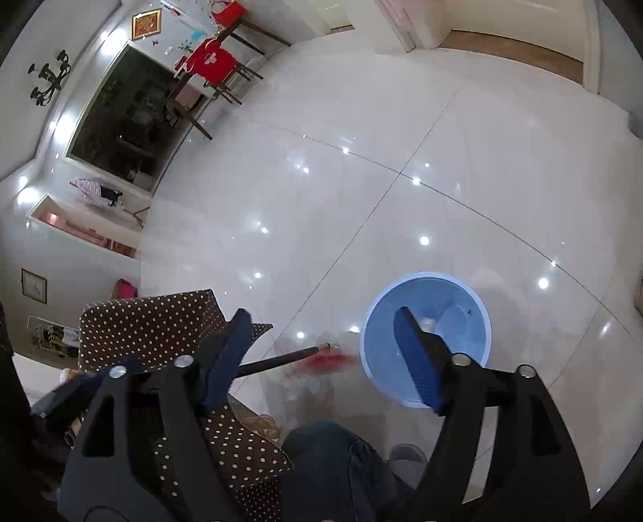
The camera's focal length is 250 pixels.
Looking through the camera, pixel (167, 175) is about one hundred thirty-five inches away.
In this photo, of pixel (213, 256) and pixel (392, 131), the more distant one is pixel (213, 256).
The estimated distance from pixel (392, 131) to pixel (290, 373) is forty-two inches.
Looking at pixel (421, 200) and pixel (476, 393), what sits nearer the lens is pixel (476, 393).
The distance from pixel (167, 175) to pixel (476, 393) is one hundred seventy-five inches.
